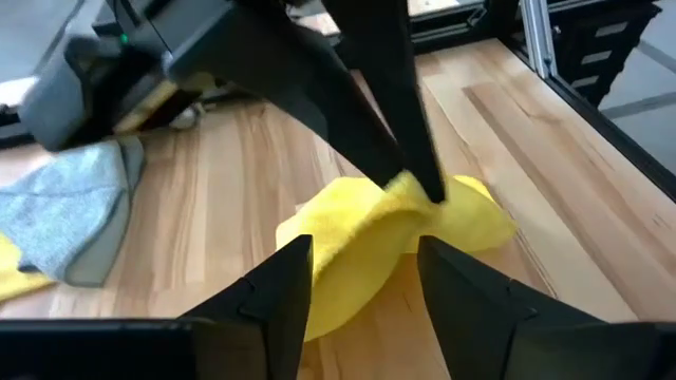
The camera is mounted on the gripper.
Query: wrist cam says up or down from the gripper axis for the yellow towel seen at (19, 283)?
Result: down
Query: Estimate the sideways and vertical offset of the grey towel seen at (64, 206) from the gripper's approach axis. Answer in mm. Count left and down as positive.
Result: +284, +71
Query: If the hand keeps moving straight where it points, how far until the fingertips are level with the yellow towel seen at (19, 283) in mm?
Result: 157
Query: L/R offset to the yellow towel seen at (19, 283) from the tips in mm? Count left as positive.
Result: +296
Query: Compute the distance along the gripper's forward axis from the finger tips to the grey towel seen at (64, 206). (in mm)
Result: 213
